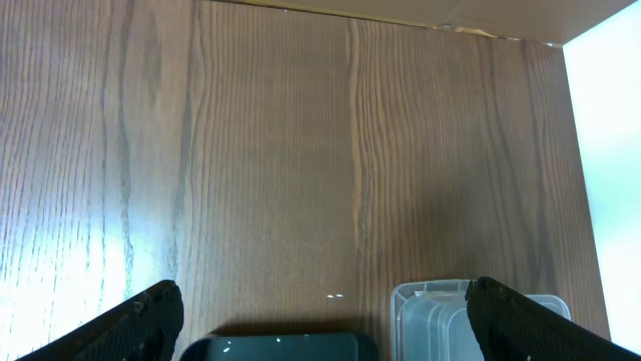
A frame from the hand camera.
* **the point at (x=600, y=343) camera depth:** 0.059 m.
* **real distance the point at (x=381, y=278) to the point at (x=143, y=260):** 0.255 m.
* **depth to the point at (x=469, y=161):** 0.430 m.
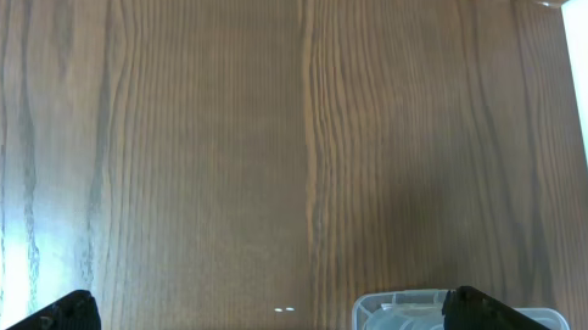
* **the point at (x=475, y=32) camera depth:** 0.486 m.
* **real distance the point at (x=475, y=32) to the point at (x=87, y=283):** 0.496 m.
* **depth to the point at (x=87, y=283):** 0.317 m.
